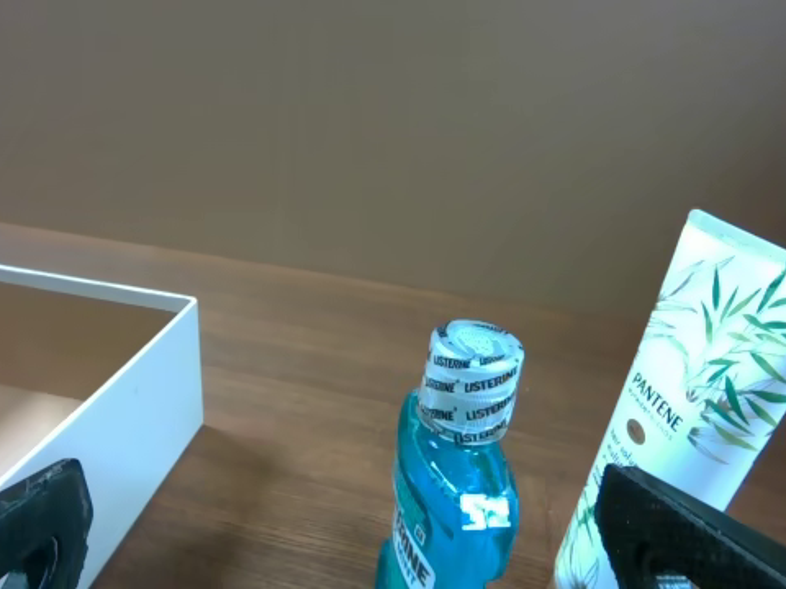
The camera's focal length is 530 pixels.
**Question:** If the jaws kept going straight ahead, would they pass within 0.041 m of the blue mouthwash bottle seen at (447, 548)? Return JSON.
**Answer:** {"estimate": false}

